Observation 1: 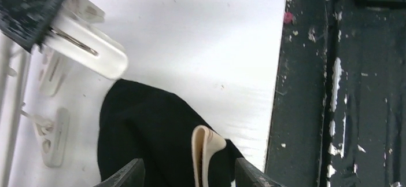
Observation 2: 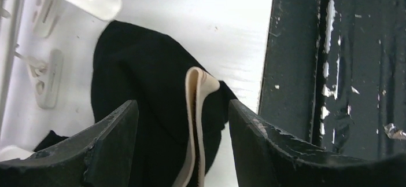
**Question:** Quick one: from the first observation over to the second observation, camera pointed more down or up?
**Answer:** down

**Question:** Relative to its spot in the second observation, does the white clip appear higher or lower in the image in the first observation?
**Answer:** lower

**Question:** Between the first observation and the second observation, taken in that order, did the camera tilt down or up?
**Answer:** down

